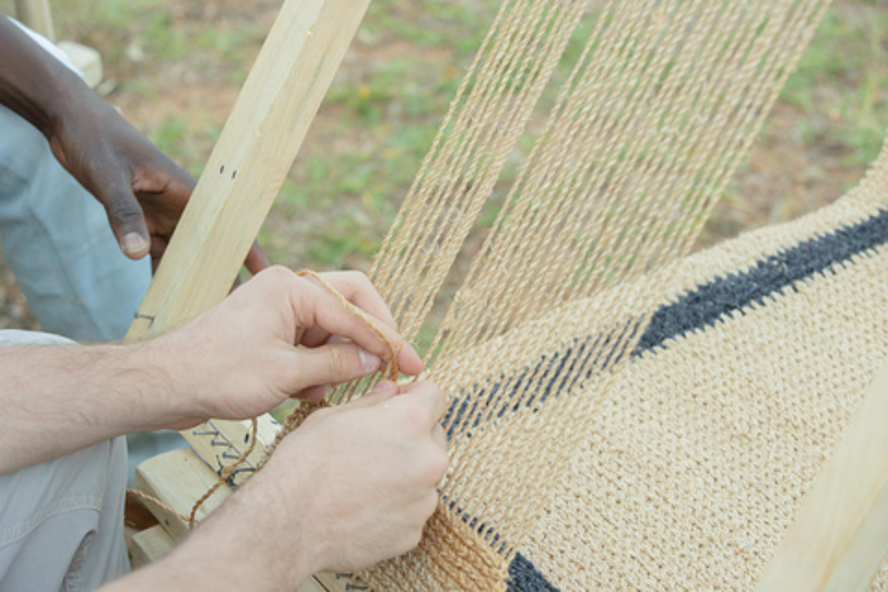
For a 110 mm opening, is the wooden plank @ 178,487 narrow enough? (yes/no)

yes

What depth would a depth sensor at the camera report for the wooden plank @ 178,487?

1029 mm

